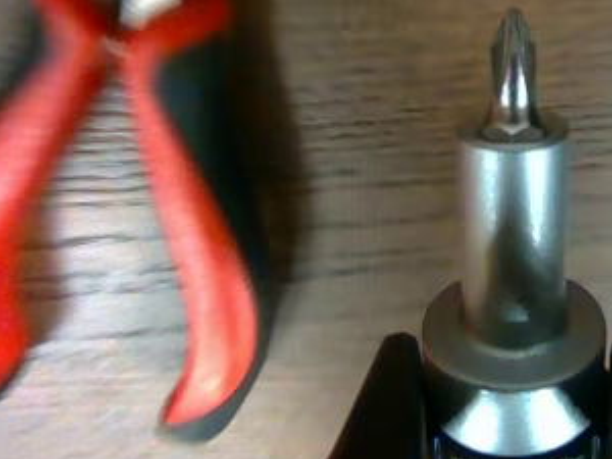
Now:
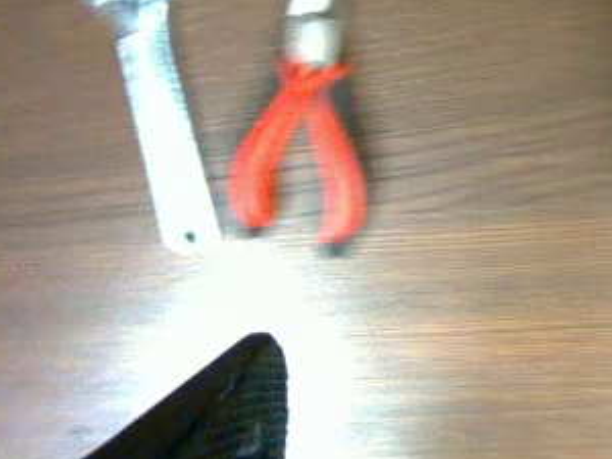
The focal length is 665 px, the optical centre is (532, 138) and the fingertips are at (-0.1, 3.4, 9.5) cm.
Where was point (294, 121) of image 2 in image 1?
[77, 135]
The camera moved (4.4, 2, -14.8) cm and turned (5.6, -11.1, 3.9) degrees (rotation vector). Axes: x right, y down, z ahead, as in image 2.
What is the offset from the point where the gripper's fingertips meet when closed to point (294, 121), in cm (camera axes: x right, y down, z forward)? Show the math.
Same point in image 1: (77, 135)
Lens distortion: small
Without the rotation = (77, 135) rotated by (-5.6, 11.1, -3.9) degrees = (247, 221)
Parallax in y = 221 - 121 = 100 px
Pixels from centre = 221 - 138 = 83 px
Depth = (focal length · move down - pixels from centre · move ahead) / parallax = (665 · 2 - 83 · (-14.8)) / 100 = (1330 - (-1228.4)) / 100 = 2558.4 / 100 = 25.6 cm
Right of the camera = (x - centre x) · depth / focal length = (294 - 532) · 25.6 / 665 = -9.2 cm
Down from the camera = (y - centre y) · depth / focal length = (121 - 138) · 25.6 / 665 = -0.7 cm
From the fingertips = (right, down, depth) - fingertips = (-9.2, -0.7, 25.6) - (-0.1, 3.4, 9.5) = (-9.1, -4.1, 16.1) cm
Is that point where the fingertips would close? no
